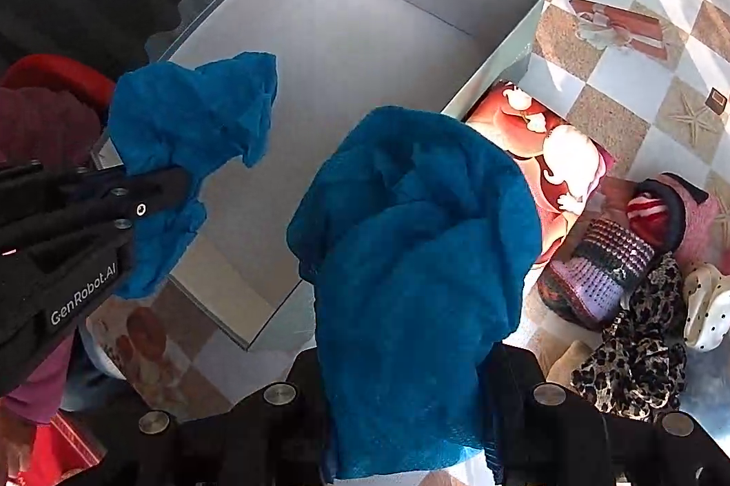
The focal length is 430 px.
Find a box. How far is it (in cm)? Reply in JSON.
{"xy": [370, 12], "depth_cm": 36.5}
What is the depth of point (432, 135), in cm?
11.0
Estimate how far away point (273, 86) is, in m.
0.168
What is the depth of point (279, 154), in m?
0.339
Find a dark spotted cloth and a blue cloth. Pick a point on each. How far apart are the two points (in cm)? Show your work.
Dark spotted cloth: at (634, 376), depth ≈ 21.6 cm
Blue cloth: at (416, 233), depth ≈ 10.0 cm
Gap across the image ≈ 16.1 cm
Depth gap = 21.6 - 10.0 = 11.6 cm
Distance = √(gap across the image² + depth gap²) = √(16.1² + 11.6²) = 19.8 cm
